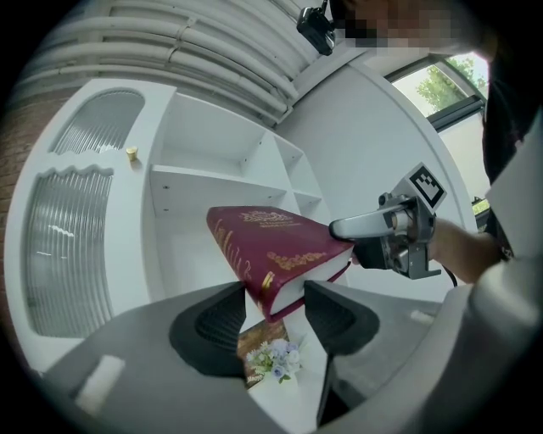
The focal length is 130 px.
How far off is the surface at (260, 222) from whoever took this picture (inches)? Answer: 6.2 inches
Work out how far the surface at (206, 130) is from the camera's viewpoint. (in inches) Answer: 16.0 inches
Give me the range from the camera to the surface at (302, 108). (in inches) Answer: 39.7 inches
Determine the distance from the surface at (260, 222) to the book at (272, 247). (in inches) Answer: 1.9 inches
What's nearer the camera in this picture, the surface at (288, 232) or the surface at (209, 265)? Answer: The surface at (288, 232)
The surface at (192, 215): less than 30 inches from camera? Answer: Yes
